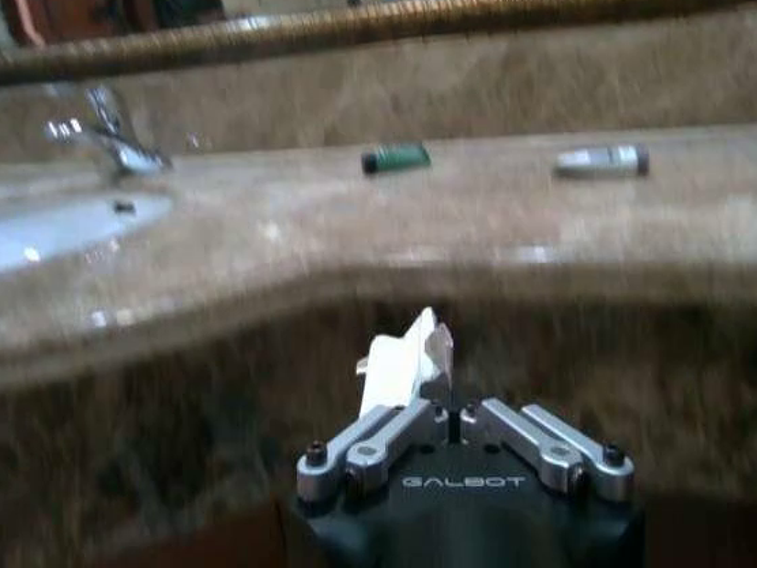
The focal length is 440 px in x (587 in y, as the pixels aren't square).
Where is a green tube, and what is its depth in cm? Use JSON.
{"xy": [411, 155], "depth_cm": 65.0}
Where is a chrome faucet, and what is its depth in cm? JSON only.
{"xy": [112, 135], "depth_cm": 76.0}
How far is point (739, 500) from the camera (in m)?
0.45
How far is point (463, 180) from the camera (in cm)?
58.1
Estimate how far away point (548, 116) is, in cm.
71.3
